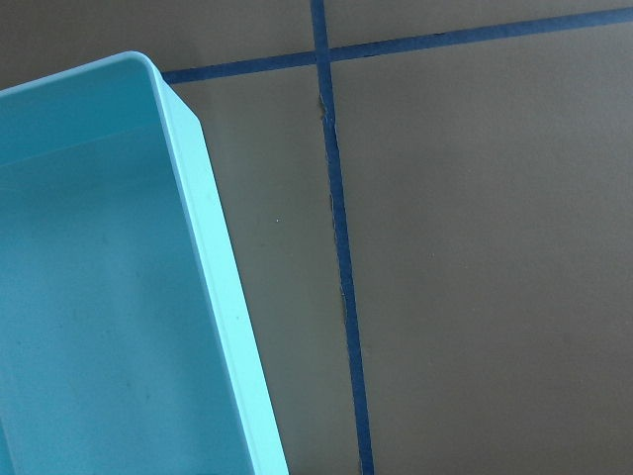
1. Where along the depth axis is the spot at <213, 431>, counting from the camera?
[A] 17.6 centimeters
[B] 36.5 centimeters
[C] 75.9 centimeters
B
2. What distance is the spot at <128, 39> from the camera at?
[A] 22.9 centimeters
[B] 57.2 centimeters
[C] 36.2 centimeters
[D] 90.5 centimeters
C
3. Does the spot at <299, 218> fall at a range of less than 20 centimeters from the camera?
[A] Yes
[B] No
B
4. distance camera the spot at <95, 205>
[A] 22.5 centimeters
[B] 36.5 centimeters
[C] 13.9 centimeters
B
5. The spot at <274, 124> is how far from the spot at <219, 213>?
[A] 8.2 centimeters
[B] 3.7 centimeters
A
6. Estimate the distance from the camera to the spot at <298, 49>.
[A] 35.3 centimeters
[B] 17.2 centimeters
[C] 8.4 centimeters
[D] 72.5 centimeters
A
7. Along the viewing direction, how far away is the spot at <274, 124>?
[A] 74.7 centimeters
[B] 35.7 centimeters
B
